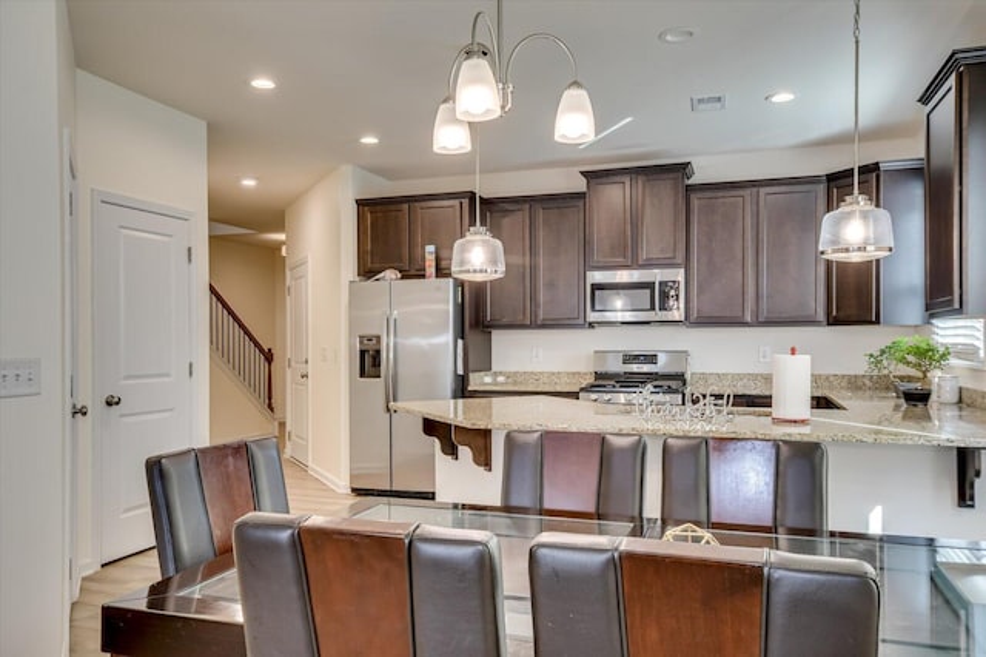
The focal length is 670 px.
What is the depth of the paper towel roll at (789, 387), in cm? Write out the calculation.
Endpoints: (792, 353), (791, 422)
Real size ≈ 26.7 cm
Size in the image = √((792 - 791)² + (422 - 353)²) = 69 px
Distance from the camera = focal length × real size / size in the image = 670 × 26.7 / 69 = 259.3 cm
